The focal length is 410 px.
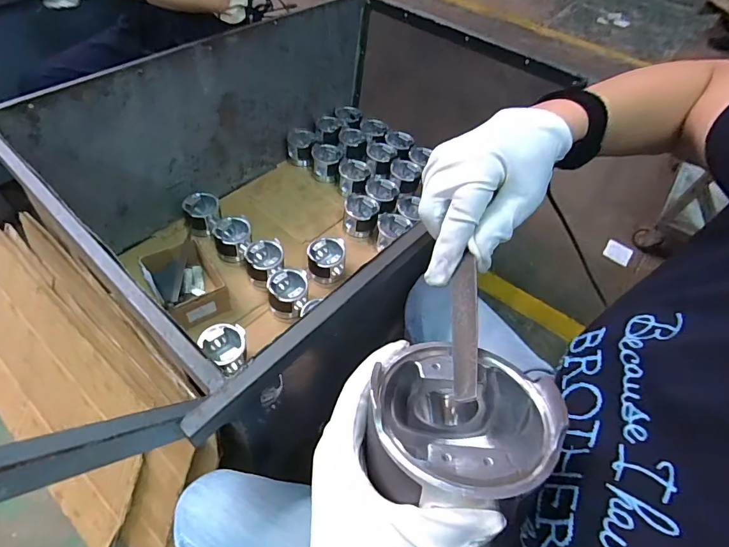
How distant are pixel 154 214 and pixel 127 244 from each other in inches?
4.22

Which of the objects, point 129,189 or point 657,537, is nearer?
point 657,537

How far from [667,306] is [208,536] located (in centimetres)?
53.7

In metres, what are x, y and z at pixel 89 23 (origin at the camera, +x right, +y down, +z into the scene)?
(-0.722, -0.653, 1.008)

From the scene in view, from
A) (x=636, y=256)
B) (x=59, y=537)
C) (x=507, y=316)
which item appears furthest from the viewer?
(x=636, y=256)

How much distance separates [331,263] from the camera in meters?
1.041

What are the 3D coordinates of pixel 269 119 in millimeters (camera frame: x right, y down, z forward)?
(-290, -466, 1216)

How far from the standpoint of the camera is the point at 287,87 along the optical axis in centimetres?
121.5

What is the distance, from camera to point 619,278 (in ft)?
5.064

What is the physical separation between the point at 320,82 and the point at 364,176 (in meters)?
0.350

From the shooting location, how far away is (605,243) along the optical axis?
1.649m

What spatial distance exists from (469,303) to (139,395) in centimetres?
65.3

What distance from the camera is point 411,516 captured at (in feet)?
0.682

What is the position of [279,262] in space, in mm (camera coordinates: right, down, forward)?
(-215, -28, 1009)

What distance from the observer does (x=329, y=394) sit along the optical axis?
0.858m

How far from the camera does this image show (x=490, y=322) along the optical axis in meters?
0.689

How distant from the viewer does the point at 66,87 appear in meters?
0.743

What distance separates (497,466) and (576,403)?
0.103 meters

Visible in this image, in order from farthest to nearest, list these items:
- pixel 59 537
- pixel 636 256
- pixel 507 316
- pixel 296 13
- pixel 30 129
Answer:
1. pixel 636 256
2. pixel 507 316
3. pixel 296 13
4. pixel 59 537
5. pixel 30 129

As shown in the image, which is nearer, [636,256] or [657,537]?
[657,537]

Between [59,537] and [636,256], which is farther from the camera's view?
[636,256]

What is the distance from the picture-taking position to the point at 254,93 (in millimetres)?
1119

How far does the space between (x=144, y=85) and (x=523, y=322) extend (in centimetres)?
124.9
